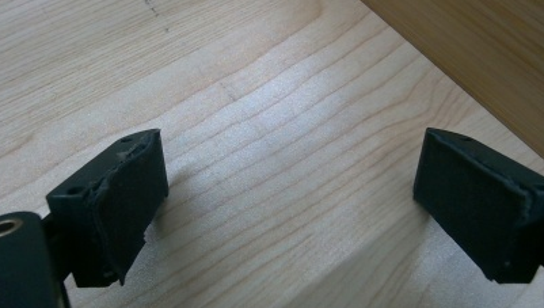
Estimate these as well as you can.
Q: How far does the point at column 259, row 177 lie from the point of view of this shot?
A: about 10.0cm
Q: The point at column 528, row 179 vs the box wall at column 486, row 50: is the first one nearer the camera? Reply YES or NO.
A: YES
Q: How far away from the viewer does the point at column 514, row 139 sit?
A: about 10.6cm
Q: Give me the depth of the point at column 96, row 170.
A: about 6.6cm
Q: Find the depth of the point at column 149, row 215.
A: about 7.9cm
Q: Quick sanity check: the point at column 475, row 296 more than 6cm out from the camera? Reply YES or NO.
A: YES
